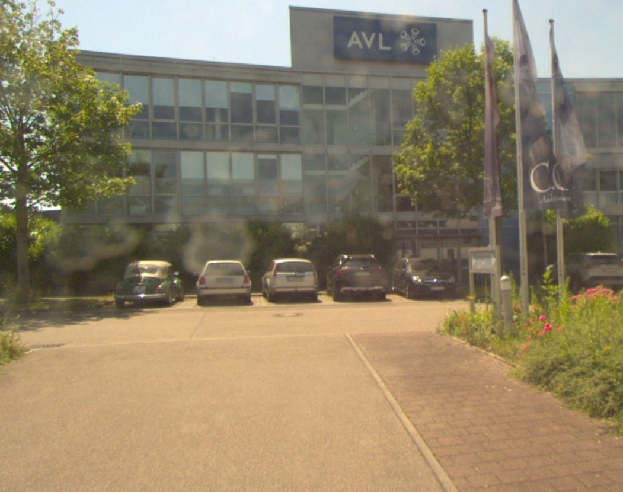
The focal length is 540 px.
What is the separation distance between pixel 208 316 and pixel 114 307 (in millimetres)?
4887

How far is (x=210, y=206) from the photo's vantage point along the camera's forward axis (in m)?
28.5

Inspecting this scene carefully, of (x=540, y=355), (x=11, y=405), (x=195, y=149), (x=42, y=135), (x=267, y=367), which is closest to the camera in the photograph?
(x=540, y=355)

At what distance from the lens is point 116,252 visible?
2362 centimetres

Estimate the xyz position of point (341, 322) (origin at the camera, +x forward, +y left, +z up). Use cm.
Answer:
(1419, -92, -200)

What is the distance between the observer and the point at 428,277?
19087 millimetres

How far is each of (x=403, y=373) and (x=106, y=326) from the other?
369 inches

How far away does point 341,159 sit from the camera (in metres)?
31.0

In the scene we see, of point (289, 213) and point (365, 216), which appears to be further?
point (289, 213)

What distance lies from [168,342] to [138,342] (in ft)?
1.92

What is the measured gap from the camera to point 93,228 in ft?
92.1

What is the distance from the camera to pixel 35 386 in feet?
27.0

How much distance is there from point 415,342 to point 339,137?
22.2 metres

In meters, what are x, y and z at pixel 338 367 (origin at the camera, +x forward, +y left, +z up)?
(8.24, -0.49, -1.84)

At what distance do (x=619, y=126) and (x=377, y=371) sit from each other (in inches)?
1111

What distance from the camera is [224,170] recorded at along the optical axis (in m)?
28.7

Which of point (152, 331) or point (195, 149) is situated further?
point (195, 149)

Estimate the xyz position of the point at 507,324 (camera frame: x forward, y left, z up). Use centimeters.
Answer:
(830, -322, -128)

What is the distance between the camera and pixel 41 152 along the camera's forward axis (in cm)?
2079

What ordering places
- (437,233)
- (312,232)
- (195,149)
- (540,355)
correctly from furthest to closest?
(437,233), (312,232), (195,149), (540,355)

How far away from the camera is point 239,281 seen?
18.3 metres

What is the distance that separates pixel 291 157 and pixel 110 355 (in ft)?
66.4

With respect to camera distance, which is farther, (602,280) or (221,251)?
(221,251)
